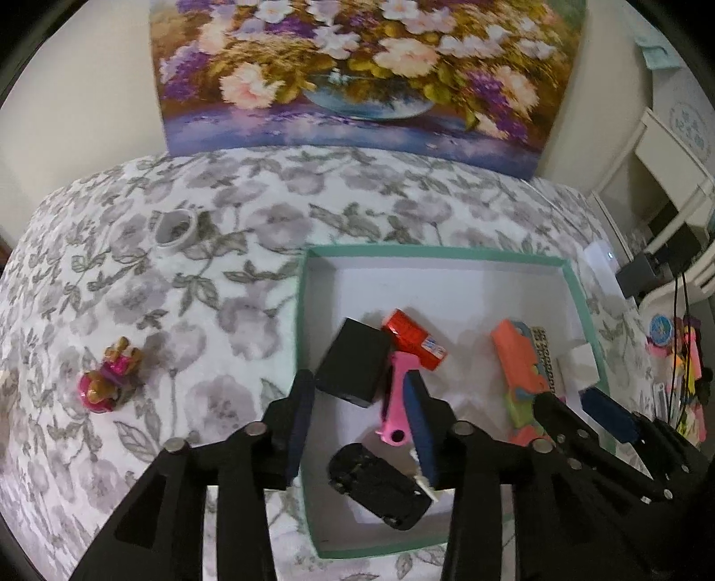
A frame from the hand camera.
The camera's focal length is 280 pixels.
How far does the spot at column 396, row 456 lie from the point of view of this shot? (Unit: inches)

7.0

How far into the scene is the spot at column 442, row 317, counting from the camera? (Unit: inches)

9.0

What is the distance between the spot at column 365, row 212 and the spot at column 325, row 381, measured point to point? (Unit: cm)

18.6

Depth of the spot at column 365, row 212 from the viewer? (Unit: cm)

27.9

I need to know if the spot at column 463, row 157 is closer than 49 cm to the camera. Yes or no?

Yes

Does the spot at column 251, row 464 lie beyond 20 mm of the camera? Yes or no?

Yes

